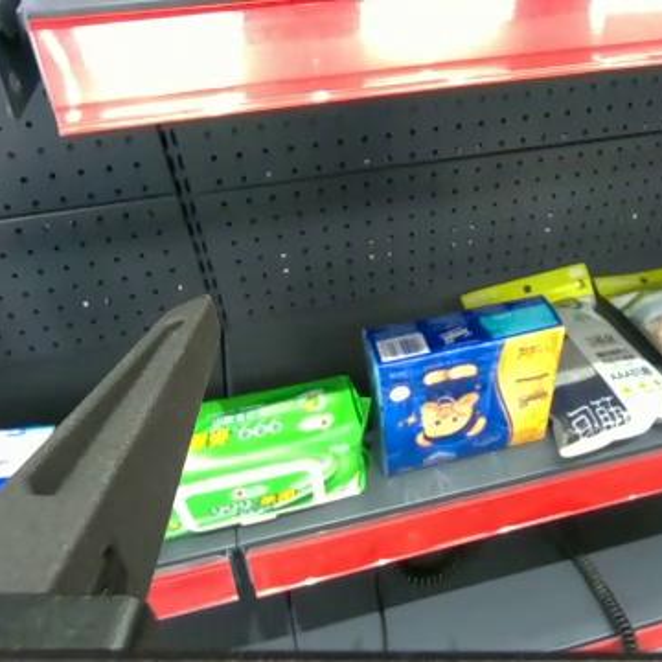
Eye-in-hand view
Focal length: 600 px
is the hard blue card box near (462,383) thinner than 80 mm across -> No.
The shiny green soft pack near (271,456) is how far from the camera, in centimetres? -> Its depth is about 45.9 cm.
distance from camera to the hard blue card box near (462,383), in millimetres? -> It's about 492 mm away.
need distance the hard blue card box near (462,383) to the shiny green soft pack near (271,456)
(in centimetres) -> Roughly 16.2 cm in a straight line.
